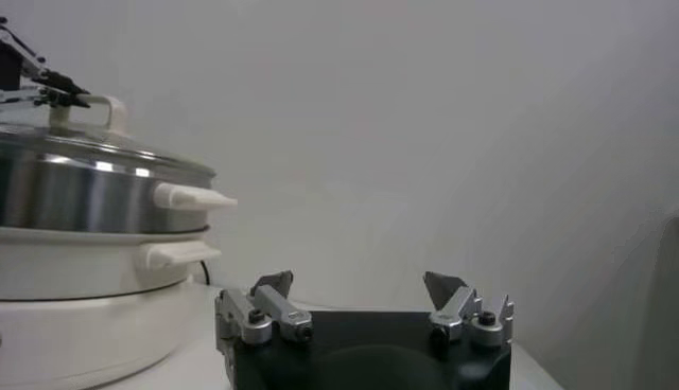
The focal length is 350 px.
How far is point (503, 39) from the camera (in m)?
0.670
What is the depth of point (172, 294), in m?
0.390
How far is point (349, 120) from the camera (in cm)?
70.1
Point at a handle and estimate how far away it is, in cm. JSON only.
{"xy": [163, 254], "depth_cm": 33.5}
